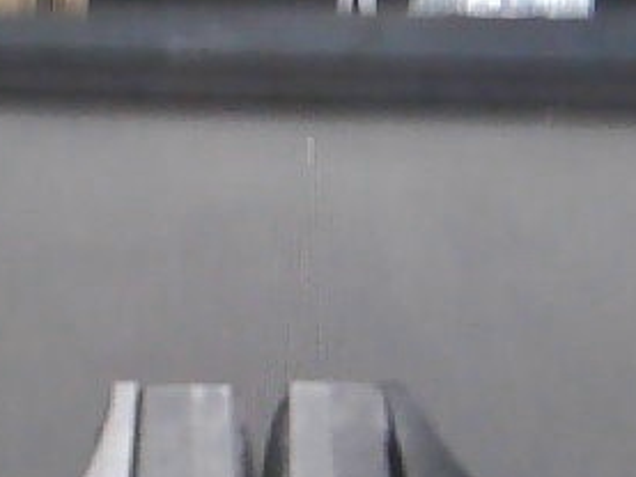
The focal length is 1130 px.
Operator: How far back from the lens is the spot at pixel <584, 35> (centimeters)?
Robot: 88.4 centimeters.
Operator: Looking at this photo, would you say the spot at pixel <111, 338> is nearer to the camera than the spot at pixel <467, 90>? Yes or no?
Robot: Yes.
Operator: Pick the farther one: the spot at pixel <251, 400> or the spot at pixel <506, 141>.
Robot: Farther: the spot at pixel <506, 141>
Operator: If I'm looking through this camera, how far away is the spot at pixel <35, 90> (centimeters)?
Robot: Somewhere near 89.6 centimeters.
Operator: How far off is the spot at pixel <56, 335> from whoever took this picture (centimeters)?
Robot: I'd say 51.7 centimeters.
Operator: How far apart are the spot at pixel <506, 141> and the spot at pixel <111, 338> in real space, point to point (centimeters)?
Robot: It's about 39.5 centimeters.
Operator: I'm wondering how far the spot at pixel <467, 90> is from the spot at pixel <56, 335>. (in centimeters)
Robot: They're about 46.5 centimeters apart.
